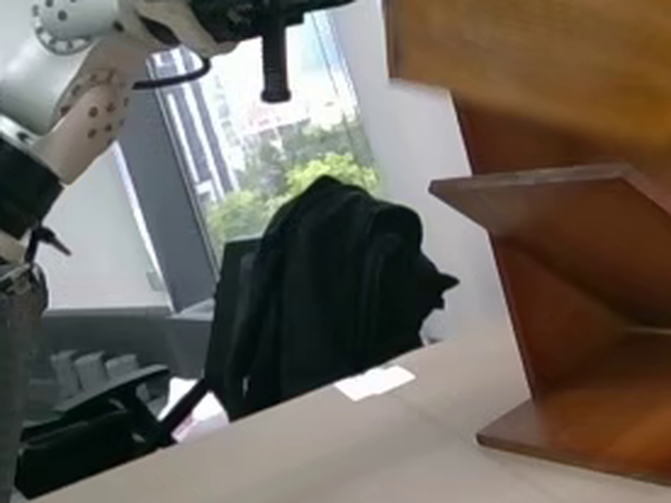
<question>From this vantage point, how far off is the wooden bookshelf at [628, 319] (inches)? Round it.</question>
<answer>From the viewpoint of this photo, the wooden bookshelf at [628, 319] is 27 in away.</answer>
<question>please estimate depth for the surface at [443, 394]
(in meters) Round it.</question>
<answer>The z-distance from the camera to the surface at [443, 394] is 0.72 m.</answer>
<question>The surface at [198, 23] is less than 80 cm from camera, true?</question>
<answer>yes</answer>
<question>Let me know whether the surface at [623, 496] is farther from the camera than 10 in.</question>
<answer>yes</answer>
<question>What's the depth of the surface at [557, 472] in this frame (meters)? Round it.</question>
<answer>The surface at [557, 472] is at a depth of 0.54 m.</answer>
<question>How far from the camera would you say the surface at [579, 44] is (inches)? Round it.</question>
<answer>The surface at [579, 44] is at a depth of 18 in.</answer>
